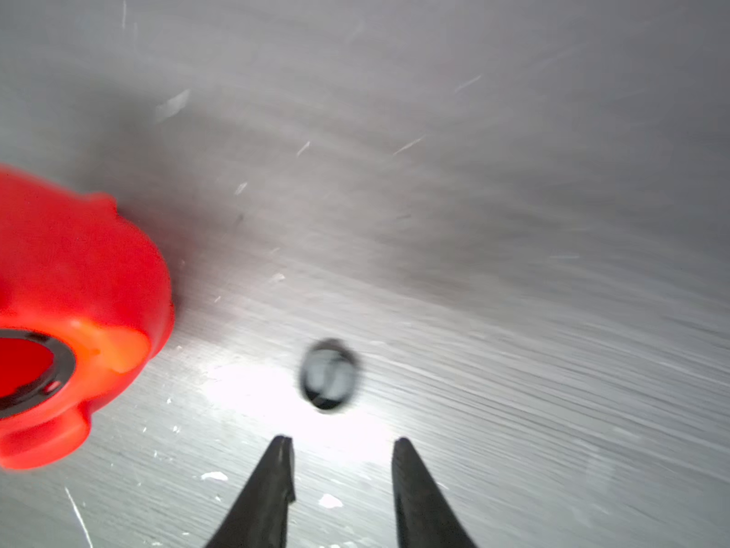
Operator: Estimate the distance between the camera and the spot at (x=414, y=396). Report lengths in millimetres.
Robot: The distance from the camera to the spot at (x=414, y=396) is 178 millimeters.
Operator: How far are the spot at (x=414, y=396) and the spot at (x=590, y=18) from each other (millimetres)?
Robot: distance from the spot at (x=414, y=396) to the spot at (x=590, y=18) is roughly 207 millimeters
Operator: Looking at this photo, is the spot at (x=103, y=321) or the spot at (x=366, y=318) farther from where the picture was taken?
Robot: Of the spot at (x=103, y=321) and the spot at (x=366, y=318), the camera is farther from the spot at (x=366, y=318).
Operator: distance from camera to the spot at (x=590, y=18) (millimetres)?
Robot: The range from the camera to the spot at (x=590, y=18) is 160 millimeters.
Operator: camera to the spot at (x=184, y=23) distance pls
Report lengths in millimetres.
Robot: From where the picture was taken, the spot at (x=184, y=23) is about 178 millimeters away.
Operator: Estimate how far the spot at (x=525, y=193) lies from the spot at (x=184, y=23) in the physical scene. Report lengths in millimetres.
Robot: As the crow flies, the spot at (x=184, y=23) to the spot at (x=525, y=193) is 216 millimeters.
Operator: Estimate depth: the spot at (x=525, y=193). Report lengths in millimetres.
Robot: The camera is separated from the spot at (x=525, y=193) by 167 millimeters.
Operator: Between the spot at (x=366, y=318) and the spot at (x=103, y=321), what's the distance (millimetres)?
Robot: Going straight from the spot at (x=366, y=318) to the spot at (x=103, y=321) covers 119 millimeters.
